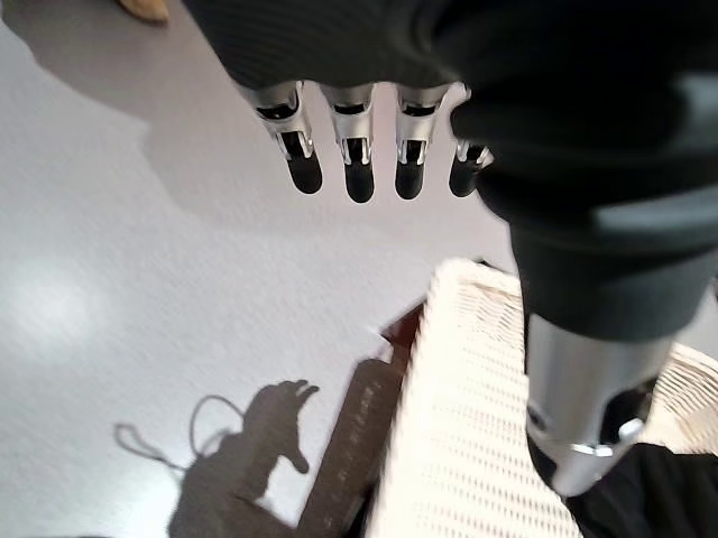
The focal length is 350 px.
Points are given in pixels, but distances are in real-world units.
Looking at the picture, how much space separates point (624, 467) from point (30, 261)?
731 mm

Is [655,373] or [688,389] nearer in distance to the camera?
[655,373]

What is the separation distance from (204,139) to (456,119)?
0.676 metres

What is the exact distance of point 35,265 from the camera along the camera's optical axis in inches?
18.99

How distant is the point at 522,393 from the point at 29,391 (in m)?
0.573

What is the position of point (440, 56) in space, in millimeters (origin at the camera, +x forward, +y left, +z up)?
(61, -13, 41)

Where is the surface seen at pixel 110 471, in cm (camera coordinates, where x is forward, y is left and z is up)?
(41.3, 30.1, -21.5)

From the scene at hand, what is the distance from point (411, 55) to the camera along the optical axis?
0.226 ft

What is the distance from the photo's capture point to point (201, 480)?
43.1 cm

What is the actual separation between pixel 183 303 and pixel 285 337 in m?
0.152

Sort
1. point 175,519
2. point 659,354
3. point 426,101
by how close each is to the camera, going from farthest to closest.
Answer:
point 175,519, point 426,101, point 659,354

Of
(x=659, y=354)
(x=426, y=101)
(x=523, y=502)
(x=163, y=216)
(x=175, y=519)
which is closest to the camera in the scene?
(x=659, y=354)

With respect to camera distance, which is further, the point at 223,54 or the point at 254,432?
the point at 254,432

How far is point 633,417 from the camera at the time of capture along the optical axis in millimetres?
74

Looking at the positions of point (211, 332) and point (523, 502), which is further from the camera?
point (211, 332)

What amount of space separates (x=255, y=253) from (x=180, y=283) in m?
0.114

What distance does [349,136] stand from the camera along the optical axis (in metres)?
0.159

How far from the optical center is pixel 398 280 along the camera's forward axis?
23.13 inches

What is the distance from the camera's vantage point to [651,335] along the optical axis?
0.061 m

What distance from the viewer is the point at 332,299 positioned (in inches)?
21.51

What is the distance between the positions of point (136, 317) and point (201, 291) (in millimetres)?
87

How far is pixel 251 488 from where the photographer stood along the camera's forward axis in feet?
1.440

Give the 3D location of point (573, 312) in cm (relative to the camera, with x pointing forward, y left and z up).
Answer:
(6.4, -3.8, -0.4)
